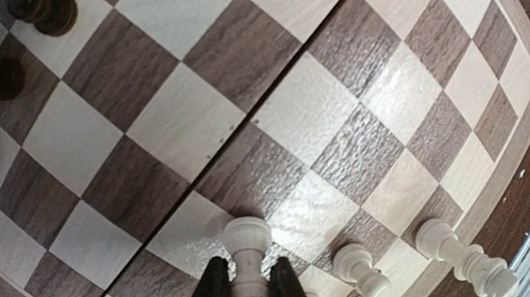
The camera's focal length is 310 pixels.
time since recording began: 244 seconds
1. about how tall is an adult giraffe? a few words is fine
around 5 metres tall
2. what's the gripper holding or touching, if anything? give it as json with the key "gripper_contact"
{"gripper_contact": "white chess piece"}
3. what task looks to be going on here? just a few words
moving a chess piece
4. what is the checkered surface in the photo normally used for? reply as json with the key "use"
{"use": "playing chess"}
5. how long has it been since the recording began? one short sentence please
it's been 244 seconds since the recording began.
